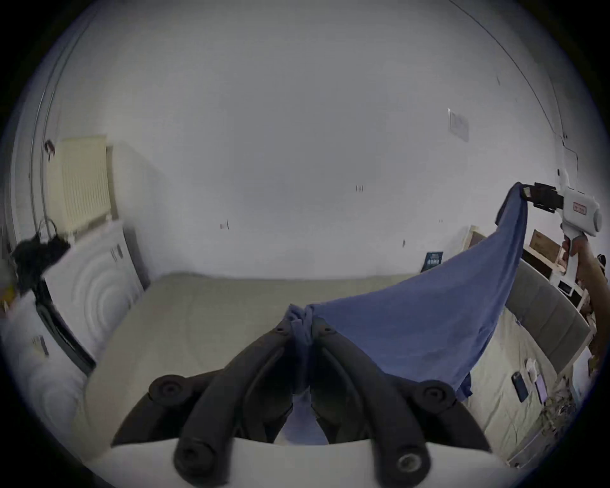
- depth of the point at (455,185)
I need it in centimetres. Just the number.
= 83.0
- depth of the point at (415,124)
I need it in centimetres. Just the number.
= 67.5
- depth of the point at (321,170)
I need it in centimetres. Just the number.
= 75.0
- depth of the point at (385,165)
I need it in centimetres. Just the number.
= 76.1
